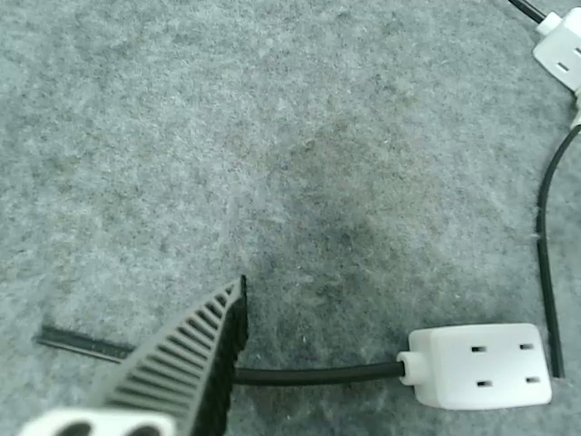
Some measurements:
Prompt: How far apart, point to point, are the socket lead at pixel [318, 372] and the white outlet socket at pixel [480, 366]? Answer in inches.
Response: 2.3 inches.

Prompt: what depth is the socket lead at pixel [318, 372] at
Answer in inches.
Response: 5.8 inches.

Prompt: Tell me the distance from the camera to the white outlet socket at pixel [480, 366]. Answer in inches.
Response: 5.9 inches.

